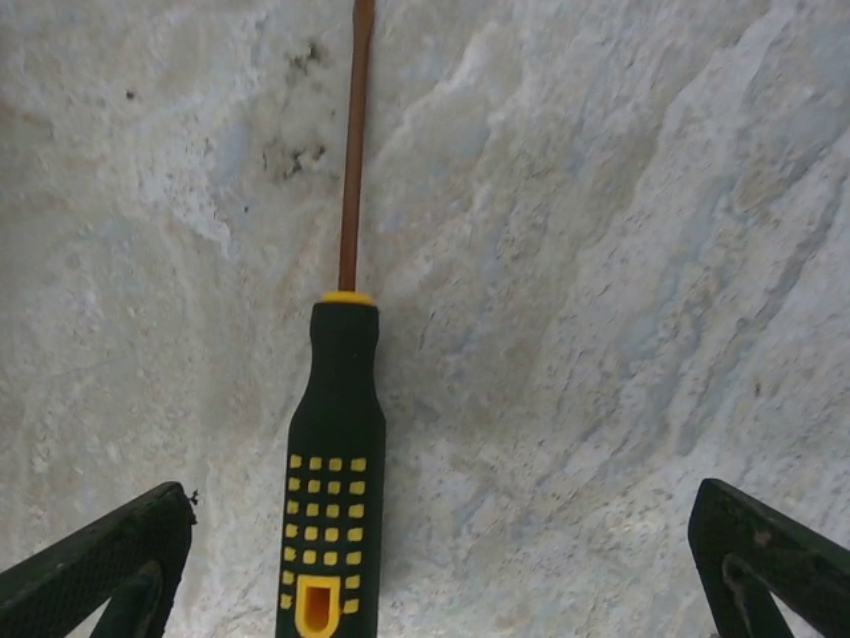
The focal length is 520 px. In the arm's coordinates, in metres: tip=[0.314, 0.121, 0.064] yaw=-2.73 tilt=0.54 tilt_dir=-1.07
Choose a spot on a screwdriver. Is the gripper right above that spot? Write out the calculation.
Screwdriver: at (338, 431)
Where the gripper would land: (451, 455)
Offset right in the picture ≈ -0.027 m
Offset up in the picture ≈ 0.010 m
Picture right, in the arm's axes = (cos(yaw), sin(yaw)) = (cos(-2.73), sin(-2.73)) = (-0.916, -0.400)
Picture up, in the arm's axes = (-sin(yaw), cos(yaw)) = (0.400, -0.916)
Move = offset right × picture right + offset up × picture up = -0.027 × (-0.916, -0.400) + 0.010 × (0.400, -0.916) = (0.029, 0.002) m
New position = tip + move = (0.314, 0.121) + (0.029, 0.002) = (0.343, 0.123) m
Length of the move = √(0.029² + 0.002²) = 0.029 m
Lined up (within 0.02 m)? 0.029 ≥ 0.02, so no
